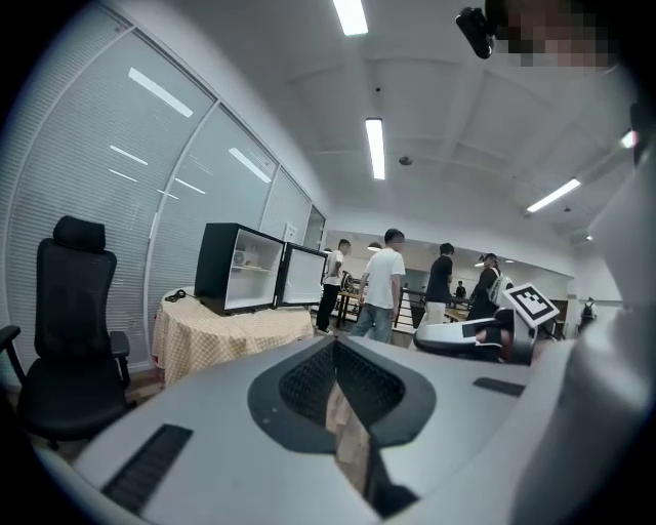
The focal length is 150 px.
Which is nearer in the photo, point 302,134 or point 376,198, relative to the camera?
point 302,134

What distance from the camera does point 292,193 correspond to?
2309mm

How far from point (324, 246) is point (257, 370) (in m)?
3.780

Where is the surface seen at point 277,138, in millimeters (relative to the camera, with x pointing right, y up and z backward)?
(-676, 1637, -1681)

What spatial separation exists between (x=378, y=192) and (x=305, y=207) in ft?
6.348

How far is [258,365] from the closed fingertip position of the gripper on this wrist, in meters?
0.061

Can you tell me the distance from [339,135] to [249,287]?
9.866ft

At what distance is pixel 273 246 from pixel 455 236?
3752 mm

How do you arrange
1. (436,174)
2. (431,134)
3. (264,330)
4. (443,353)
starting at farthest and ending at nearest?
(436,174)
(431,134)
(264,330)
(443,353)

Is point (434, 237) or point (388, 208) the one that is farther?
point (388, 208)

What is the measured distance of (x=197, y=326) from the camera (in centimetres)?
51.1

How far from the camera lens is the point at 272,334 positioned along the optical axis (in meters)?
0.659

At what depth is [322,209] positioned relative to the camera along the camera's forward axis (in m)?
3.395

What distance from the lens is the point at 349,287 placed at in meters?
2.889

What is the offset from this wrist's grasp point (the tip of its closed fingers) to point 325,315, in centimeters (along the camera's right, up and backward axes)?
(-5.8, -84.0, -242.8)

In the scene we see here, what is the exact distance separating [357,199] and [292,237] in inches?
81.88

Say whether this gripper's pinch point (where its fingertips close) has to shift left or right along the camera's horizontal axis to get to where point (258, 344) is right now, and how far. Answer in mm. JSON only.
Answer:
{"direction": "left", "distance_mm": 309}

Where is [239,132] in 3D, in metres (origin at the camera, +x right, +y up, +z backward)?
(-0.918, 1.340, -1.192)

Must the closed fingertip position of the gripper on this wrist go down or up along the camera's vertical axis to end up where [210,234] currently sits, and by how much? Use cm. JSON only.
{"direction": "up", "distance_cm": 21.9}

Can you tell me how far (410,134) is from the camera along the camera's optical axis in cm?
210.5

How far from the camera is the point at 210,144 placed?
97.4 centimetres

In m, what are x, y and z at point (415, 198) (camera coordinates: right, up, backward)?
(2.053, 1.512, -3.227)

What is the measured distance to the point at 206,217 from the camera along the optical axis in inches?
45.54

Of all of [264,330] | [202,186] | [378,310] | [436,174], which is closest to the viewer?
[264,330]

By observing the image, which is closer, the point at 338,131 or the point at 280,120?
the point at 280,120

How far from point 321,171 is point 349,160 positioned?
67.3cm

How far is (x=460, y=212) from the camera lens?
286.8cm
